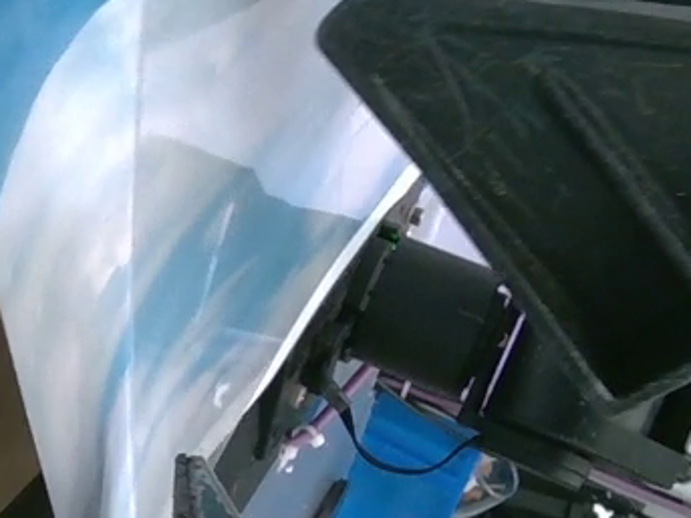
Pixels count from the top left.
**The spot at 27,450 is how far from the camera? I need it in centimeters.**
Maybe 14.9 centimetres.

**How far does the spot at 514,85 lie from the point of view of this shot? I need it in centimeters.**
Depth: 14.7 centimetres.

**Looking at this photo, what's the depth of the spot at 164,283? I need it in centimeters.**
About 17.3 centimetres.

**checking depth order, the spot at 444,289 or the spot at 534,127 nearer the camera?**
The nearer one is the spot at 534,127.

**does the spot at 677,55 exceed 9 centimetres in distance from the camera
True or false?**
true

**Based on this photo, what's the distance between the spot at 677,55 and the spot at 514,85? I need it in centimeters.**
Roughly 2.3 centimetres in a straight line.

